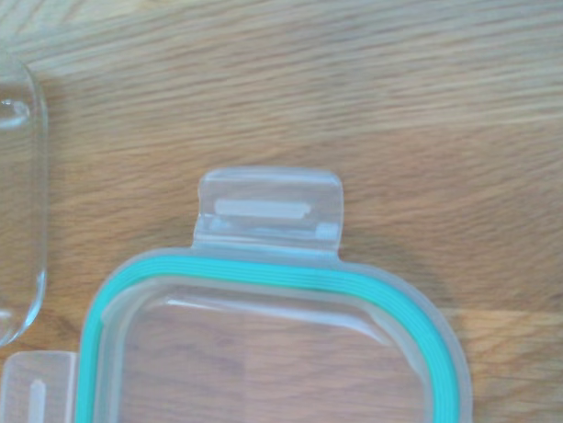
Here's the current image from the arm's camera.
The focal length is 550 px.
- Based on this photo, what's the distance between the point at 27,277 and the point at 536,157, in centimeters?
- 18 cm
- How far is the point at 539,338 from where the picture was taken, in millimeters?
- 144 mm
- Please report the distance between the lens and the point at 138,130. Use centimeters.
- 20 cm
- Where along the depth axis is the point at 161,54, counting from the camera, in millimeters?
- 196 mm
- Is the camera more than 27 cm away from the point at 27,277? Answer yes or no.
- No
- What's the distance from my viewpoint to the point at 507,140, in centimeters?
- 15 cm
